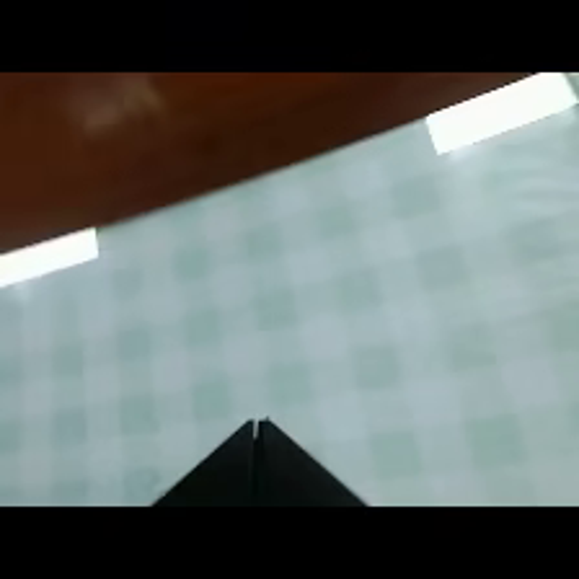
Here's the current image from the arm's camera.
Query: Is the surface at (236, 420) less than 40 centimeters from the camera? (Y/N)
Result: N.
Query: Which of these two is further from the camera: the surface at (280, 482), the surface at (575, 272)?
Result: The surface at (575, 272).
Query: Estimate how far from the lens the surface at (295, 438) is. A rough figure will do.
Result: 54 centimeters.
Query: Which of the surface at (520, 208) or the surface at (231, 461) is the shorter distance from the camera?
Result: The surface at (231, 461).
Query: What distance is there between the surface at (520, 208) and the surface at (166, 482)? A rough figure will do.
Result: 41 centimeters.
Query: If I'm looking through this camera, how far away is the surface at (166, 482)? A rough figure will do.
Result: 56 centimeters.
